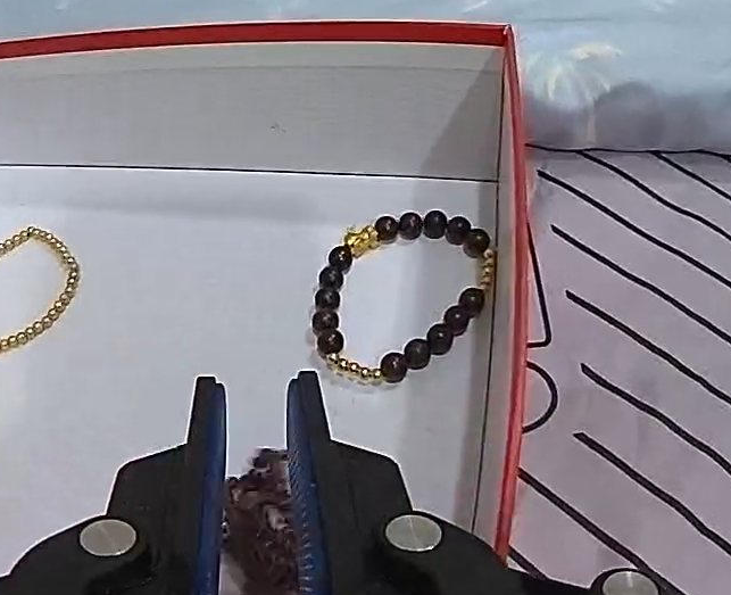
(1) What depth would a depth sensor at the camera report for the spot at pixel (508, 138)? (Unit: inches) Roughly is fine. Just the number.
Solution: 8
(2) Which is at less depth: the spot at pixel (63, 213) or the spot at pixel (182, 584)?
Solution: spot at pixel (182, 584)
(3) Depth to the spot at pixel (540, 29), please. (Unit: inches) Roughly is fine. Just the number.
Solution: 9
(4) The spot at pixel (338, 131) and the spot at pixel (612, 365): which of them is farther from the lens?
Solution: spot at pixel (338, 131)
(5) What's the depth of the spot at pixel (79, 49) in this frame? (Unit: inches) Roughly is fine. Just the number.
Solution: 9
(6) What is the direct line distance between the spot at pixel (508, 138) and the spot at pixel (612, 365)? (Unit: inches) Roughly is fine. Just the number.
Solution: 3
